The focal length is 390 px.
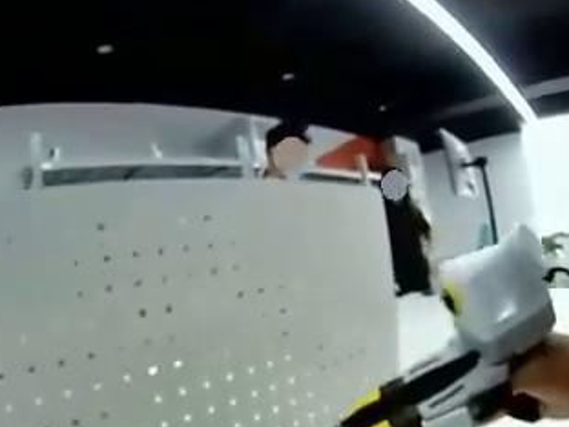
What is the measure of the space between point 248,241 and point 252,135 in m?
2.808

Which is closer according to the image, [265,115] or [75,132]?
[75,132]

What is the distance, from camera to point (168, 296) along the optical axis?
0.321 m

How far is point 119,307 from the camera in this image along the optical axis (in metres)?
0.291

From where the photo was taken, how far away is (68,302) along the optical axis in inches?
10.39

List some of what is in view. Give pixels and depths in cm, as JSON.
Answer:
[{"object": "plate", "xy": [112, 340], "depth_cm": 28.0}]

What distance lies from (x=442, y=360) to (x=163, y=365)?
233mm

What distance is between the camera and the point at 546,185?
14.588 ft

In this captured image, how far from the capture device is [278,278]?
406 millimetres

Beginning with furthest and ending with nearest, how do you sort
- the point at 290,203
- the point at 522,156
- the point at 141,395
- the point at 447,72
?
the point at 522,156, the point at 447,72, the point at 290,203, the point at 141,395

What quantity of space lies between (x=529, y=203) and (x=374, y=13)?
135.23 inches

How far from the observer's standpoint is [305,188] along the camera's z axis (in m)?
0.459

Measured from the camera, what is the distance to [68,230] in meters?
0.276

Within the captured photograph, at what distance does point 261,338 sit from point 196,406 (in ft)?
0.319

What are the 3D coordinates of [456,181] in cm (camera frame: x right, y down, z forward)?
(94.1, -21.8, 198.6)

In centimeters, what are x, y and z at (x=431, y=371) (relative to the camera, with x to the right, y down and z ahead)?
(11.4, 11.1, 26.0)

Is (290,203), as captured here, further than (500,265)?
Yes

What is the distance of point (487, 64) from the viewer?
3.201 metres
